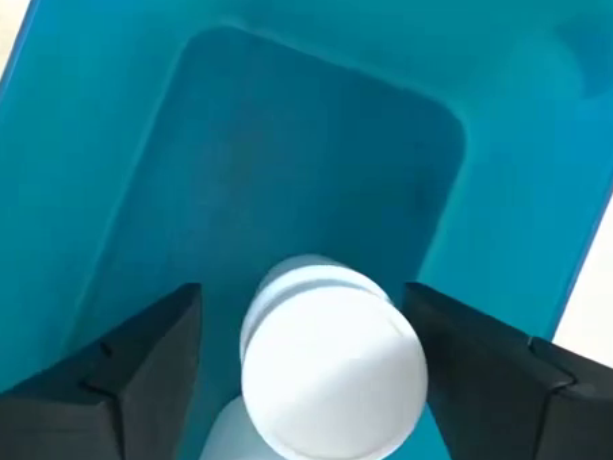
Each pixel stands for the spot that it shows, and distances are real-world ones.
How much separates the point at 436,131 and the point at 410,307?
0.08 meters

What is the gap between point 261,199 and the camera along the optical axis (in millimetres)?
157

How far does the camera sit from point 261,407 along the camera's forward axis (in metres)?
0.08

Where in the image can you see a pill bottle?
(330, 374)

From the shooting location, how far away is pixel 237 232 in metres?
0.16

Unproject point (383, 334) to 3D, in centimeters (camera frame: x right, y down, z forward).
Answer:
(1.4, 2.0, 8.5)

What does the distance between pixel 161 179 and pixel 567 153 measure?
0.12 m

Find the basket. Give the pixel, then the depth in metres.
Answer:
(112,194), 0.152 metres

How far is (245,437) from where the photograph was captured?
0.378 ft

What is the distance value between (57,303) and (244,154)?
83 mm

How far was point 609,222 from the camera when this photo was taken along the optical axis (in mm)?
161

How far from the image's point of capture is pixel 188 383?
90 mm

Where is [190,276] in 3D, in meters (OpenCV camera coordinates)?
(-0.042, 0.017, 0.156)

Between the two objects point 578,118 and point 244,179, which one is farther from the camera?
point 244,179

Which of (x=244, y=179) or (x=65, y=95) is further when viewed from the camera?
(x=244, y=179)

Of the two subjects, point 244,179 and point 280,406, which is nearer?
point 280,406

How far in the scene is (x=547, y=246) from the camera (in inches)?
4.06

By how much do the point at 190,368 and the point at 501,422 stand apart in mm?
58

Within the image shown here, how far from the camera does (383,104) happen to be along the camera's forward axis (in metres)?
0.16
